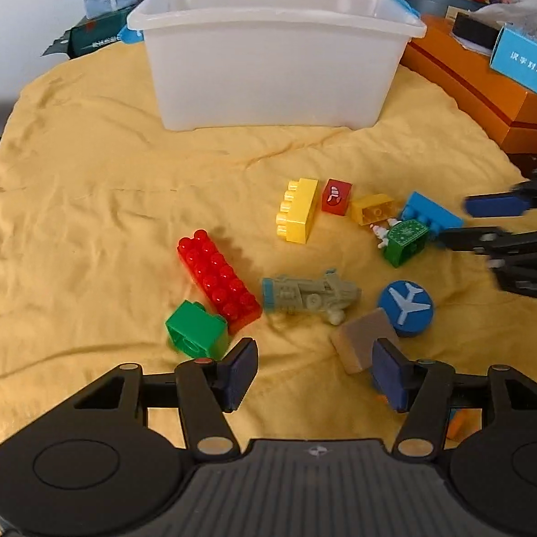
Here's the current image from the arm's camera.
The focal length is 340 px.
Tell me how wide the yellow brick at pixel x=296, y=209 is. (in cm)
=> 2.7 cm
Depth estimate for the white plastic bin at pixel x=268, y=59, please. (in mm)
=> 266 mm
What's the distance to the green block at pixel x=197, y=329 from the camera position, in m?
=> 0.178 m
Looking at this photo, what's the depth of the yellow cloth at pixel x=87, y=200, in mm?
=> 247 mm
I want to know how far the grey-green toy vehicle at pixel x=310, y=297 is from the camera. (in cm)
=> 21.3 cm
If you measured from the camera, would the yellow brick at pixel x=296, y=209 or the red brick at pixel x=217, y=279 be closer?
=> The red brick
